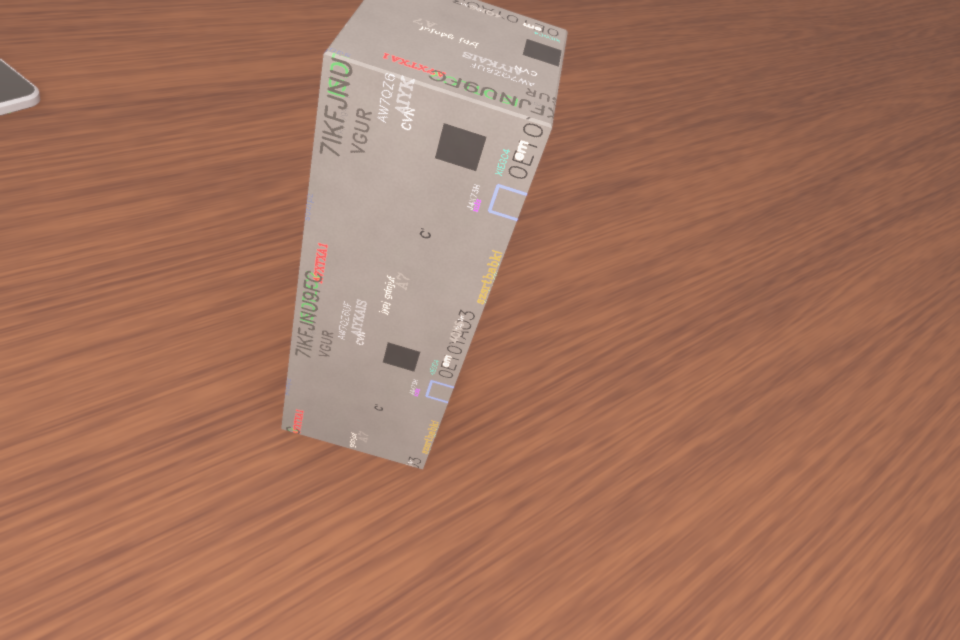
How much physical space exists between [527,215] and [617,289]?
8.5cm

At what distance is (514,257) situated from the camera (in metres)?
0.475

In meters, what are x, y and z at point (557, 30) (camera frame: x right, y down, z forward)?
(0.028, -0.106, 0.262)

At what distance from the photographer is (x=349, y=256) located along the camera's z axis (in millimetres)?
259

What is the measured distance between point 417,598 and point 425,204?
0.551 feet

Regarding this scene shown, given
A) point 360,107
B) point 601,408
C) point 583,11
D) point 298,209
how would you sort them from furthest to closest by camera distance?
point 583,11, point 298,209, point 601,408, point 360,107

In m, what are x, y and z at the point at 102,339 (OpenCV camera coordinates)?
(-0.183, 0.009, 0.349)

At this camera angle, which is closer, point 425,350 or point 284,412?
point 425,350

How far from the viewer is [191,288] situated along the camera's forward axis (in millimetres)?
385

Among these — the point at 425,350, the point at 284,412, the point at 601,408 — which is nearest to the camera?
the point at 425,350

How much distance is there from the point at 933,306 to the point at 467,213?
493 mm

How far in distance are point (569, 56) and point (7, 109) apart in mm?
487

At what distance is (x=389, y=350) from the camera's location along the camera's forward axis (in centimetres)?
29.0

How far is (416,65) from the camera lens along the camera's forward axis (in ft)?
0.709

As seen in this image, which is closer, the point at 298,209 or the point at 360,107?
the point at 360,107

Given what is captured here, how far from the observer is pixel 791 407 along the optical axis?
1.458 feet

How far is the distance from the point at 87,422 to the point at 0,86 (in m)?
0.260

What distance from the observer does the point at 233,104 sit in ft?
1.675

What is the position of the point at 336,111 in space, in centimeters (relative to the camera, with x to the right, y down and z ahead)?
(-4.4, -6.4, 22.0)

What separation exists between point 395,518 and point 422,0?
0.705 feet

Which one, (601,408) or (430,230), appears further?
(601,408)

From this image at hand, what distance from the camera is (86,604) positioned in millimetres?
268

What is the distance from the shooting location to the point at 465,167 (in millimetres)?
227
